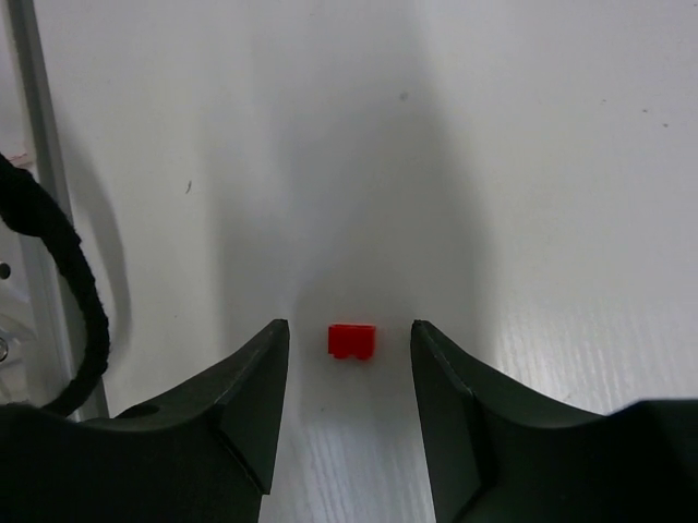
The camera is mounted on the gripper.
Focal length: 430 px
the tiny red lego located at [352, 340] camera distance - 151 millimetres.
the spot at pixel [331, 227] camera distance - 156 millimetres.
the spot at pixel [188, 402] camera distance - 80 millimetres.
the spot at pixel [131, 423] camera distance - 64 millimetres.
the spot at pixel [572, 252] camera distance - 142 millimetres.
